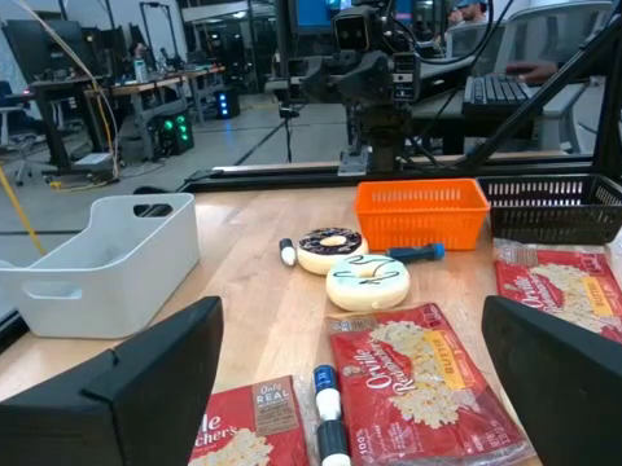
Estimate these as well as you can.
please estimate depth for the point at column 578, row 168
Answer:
69.0 cm
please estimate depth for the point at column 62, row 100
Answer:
411.2 cm
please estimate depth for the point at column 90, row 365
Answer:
6.9 cm
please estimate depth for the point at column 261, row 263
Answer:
51.8 cm
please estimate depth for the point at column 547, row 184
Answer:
54.8 cm
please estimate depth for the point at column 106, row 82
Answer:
403.5 cm
